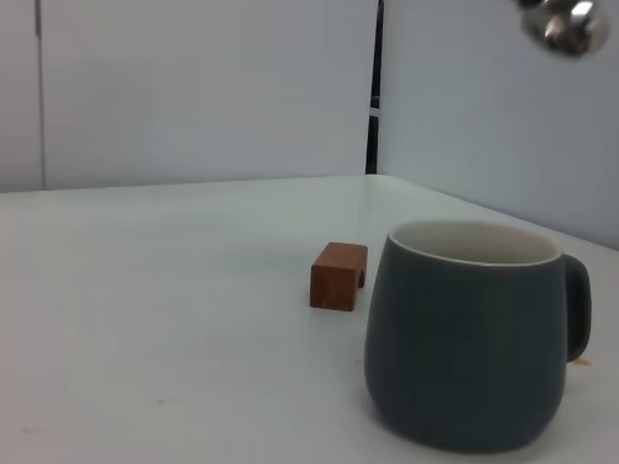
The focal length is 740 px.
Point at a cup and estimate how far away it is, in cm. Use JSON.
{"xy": [468, 334], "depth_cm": 31.3}
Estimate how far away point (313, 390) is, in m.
0.384
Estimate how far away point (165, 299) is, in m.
0.502
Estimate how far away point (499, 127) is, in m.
0.810
